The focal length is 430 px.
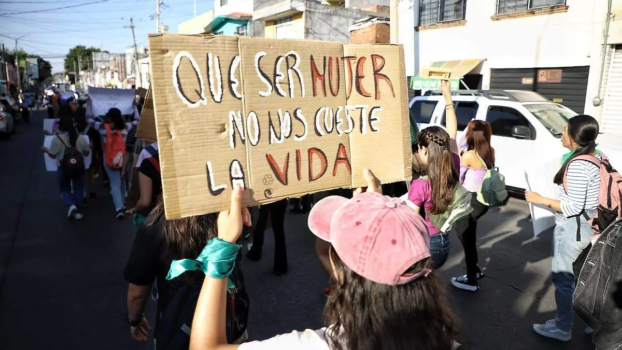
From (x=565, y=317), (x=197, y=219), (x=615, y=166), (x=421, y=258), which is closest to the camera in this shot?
(x=421, y=258)

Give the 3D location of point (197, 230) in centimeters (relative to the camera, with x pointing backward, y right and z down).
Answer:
(-195, -51, 25)

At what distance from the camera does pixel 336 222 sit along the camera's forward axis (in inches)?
51.8

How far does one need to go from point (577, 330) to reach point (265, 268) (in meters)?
3.20

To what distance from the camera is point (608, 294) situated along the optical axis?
6.88 ft

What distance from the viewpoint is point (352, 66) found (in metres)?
1.89

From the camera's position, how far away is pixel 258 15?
75.8 feet

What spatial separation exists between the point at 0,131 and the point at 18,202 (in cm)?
1144

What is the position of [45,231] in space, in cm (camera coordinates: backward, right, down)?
(-644, -395, 84)

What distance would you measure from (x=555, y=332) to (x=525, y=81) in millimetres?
10870

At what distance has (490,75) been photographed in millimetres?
13664

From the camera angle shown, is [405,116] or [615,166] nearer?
[405,116]

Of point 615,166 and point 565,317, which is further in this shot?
point 615,166

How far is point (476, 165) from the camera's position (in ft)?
15.0

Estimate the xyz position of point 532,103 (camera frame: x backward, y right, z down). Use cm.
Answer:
(-808, 412, -132)

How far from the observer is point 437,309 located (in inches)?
50.6

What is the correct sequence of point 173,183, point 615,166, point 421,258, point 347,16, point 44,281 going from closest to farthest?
point 421,258 < point 173,183 < point 44,281 < point 615,166 < point 347,16

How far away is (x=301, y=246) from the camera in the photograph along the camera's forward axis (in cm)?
584

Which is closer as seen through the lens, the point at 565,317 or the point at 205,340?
the point at 205,340

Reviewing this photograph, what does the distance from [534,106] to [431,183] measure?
5.86 m

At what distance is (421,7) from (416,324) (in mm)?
15816

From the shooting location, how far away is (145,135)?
7.36 ft

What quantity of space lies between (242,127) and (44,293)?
410 centimetres
